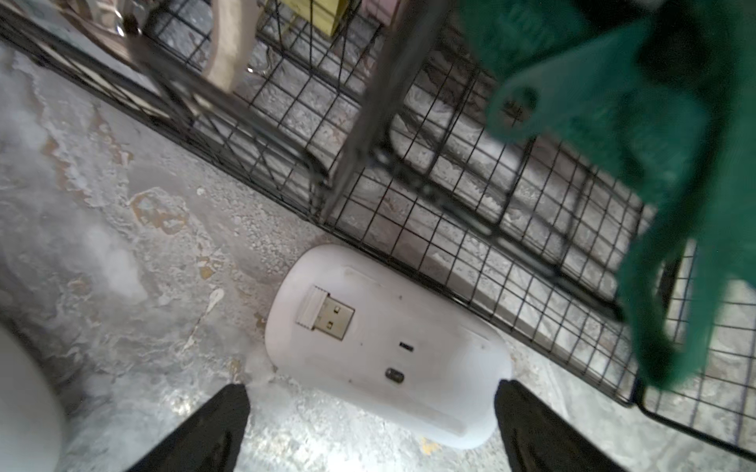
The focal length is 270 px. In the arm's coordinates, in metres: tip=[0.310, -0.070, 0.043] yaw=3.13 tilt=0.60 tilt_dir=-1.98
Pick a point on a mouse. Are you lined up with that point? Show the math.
Mouse: pixel (380, 343)
Spot straight below the gripper: (367, 382)
Error right in the picture ≈ 0.005 m
Error up in the picture ≈ 0.014 m
Picture right, in the arm's axes = (cos(yaw), sin(yaw)) = (cos(3.13), sin(3.13)) = (-1.000, 0.012)
Picture up, in the arm's axes = (-sin(yaw), cos(yaw)) = (-0.012, -1.000)
Move = error right · picture right + error up · picture up = 0.005 · (-1.000, 0.012) + 0.014 · (-0.012, -1.000) = (-0.005, -0.014) m
Target = tip + move = (0.310, -0.070) + (-0.005, -0.014) = (0.305, -0.084) m
Length of the move = √((-0.005)² + (-0.014)²) = 0.015 m
Lined up (within 0.02 m)? 0.015 < 0.02, so yes
